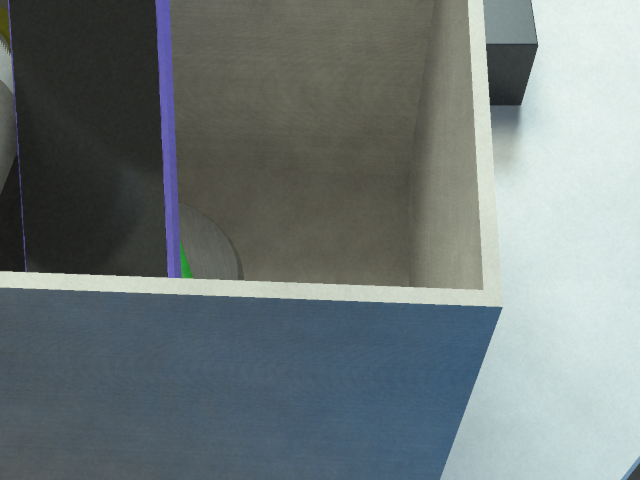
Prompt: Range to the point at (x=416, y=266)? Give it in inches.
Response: 18.7 inches

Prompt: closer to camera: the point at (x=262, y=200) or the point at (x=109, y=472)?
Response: the point at (x=109, y=472)

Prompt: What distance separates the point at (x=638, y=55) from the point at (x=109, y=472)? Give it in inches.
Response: 15.8 inches

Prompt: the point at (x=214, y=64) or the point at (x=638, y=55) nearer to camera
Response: the point at (x=214, y=64)

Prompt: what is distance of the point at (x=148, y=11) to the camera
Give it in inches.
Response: 14.2 inches

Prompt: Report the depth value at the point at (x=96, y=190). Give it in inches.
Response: 14.9 inches

